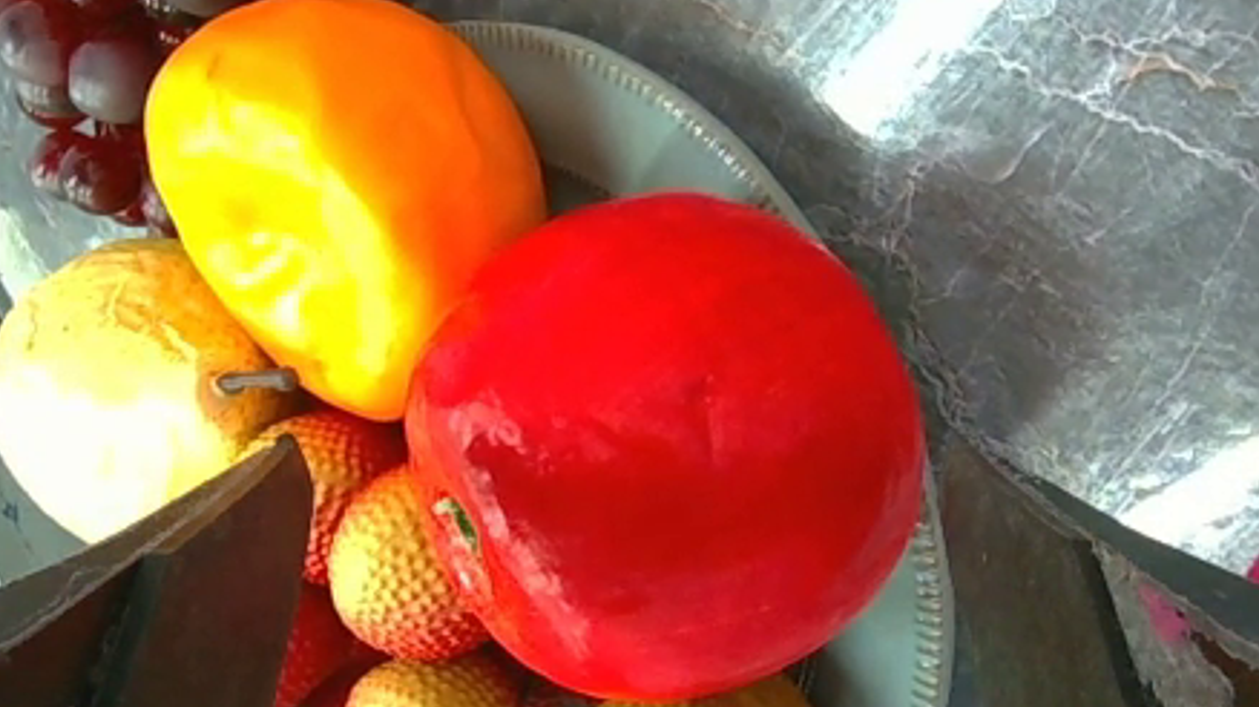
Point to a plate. (674, 125)
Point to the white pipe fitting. I can't see the white pipe fitting here.
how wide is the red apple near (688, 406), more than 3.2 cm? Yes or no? yes
